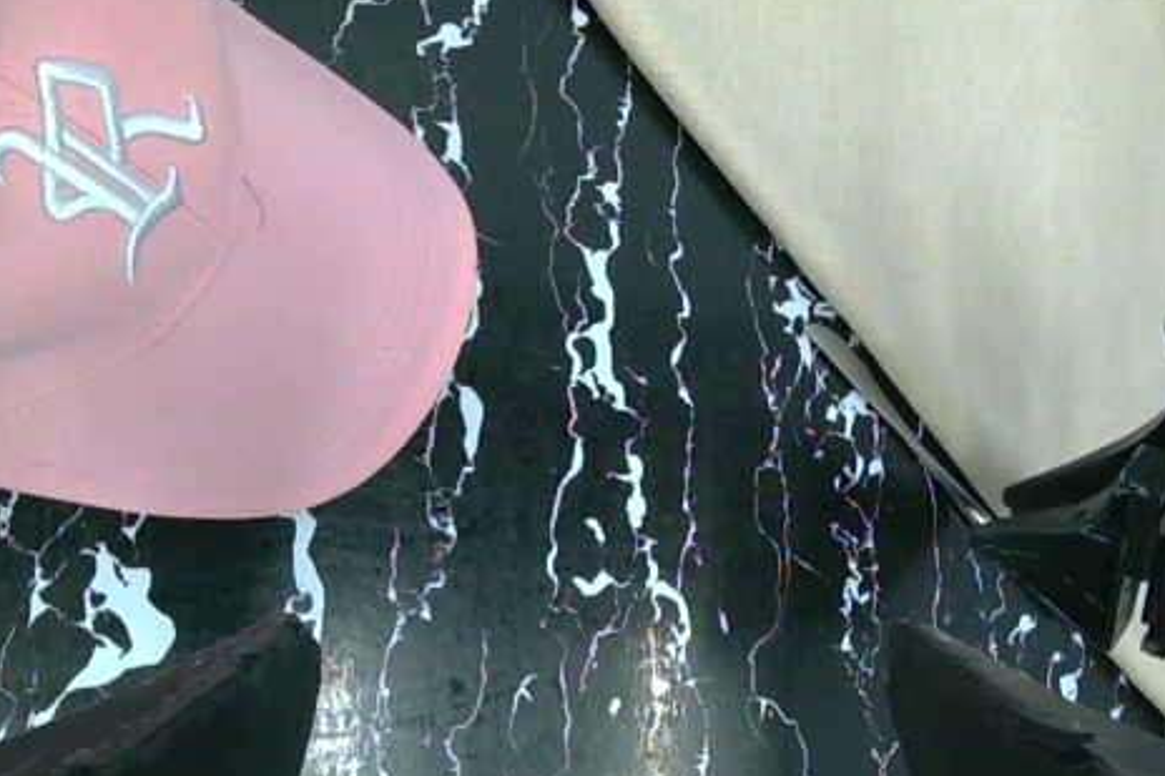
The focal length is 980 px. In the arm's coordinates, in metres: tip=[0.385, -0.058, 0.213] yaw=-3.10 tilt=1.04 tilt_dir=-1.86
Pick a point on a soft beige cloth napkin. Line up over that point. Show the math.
Soft beige cloth napkin: pixel (945, 94)
Spot straight below the gripper: (316, 618)
Offset right in the picture ≈ 0.287 m
Offset up in the picture ≈ 0.256 m
Picture right, in the arm's axes = (cos(yaw), sin(yaw)) = (cos(-3.10), sin(-3.10)) = (-0.999, -0.042)
Picture up, in the arm's axes = (-sin(yaw), cos(yaw)) = (0.042, -0.999)
Move = offset right × picture right + offset up × picture up = 0.287 × (-0.999, -0.042) + 0.256 × (0.042, -0.999) = (-0.276, -0.268) m
Goal = tip + move = (0.385, -0.058) + (-0.276, -0.268) = (0.109, -0.326) m
Distance to move = √((-0.276)² + (-0.268)²) = 0.385 m
Lined up before moving (within 0.02 m)? 0.385 ≥ 0.02, so no
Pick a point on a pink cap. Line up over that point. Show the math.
Pink cap: pixel (141, 267)
Spot straight below the gripper: (316, 618)
Offset right in the picture ≈ -0.062 m
Offset up in the picture ≈ 0.085 m
Picture right, in the arm's axes = (cos(yaw), sin(yaw)) = (cos(-3.10), sin(-3.10)) = (-0.999, -0.042)
Picture up, in the arm's axes = (-sin(yaw), cos(yaw)) = (0.042, -0.999)
Move = offset right × picture right + offset up × picture up = -0.062 × (-0.999, -0.042) + 0.085 × (0.042, -0.999) = (0.066, -0.082) m
Goal = tip + move = (0.385, -0.058) + (0.066, -0.082) = (0.451, -0.140) m
Distance to move = √(0.066² + (-0.082)²) = 0.105 m
Lined up before moving (within 0.02 m)? 0.105 ≥ 0.02, so no
